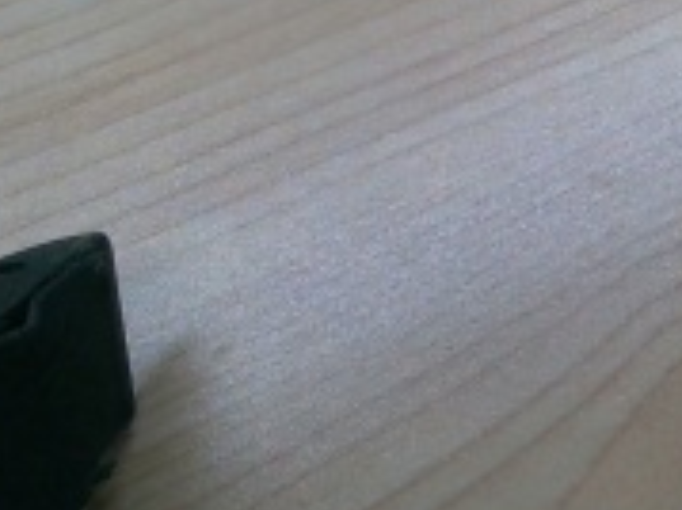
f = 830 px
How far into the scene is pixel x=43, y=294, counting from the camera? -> 0.076 m
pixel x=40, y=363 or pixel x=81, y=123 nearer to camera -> pixel x=40, y=363
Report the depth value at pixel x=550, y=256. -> 0.103 m
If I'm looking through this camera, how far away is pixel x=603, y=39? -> 0.116 m
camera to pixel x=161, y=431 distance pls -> 0.100 m
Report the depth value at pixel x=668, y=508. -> 0.090 m
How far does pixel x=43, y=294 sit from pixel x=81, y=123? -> 0.049 m
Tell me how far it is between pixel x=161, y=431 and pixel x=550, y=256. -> 0.051 m
